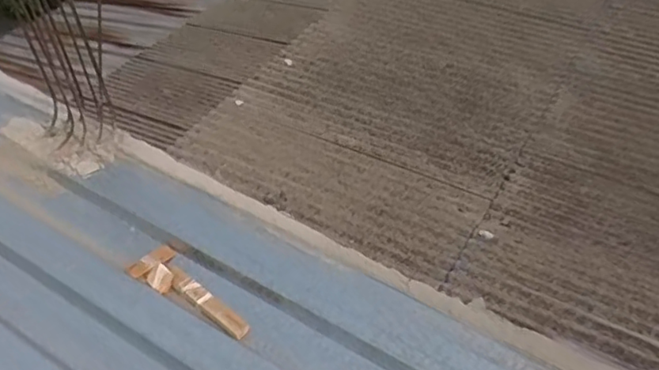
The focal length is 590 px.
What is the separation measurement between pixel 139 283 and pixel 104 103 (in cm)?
87.2

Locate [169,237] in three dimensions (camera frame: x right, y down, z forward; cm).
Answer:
(-53.9, 17.7, 198.6)

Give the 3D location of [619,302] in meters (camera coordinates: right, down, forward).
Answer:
(1.165, 0.474, 2.422)

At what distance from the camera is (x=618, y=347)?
2.298 metres

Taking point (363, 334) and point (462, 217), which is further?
point (462, 217)

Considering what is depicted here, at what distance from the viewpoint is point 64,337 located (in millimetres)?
1732

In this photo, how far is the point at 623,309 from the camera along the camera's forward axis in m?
2.400

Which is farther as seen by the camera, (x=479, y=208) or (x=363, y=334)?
(x=479, y=208)

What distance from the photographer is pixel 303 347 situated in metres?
1.700

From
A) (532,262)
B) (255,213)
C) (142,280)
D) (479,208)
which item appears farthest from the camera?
(479,208)

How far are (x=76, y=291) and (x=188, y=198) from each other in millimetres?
494

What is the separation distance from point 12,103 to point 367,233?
166.1 centimetres

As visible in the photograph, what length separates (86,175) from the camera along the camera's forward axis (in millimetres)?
2177

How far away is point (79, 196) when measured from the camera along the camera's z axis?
211.8 centimetres

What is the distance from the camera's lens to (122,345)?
170.5 cm

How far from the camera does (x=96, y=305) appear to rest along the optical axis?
180.2 centimetres

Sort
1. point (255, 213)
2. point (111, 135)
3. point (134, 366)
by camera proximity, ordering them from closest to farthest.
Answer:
point (134, 366), point (255, 213), point (111, 135)

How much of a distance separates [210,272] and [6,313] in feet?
2.041

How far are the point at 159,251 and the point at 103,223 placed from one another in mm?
271

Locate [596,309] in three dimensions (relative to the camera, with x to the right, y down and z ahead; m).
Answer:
(1.070, 0.499, 2.406)

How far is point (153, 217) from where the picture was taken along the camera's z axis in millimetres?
2077

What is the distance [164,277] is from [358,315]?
625 mm
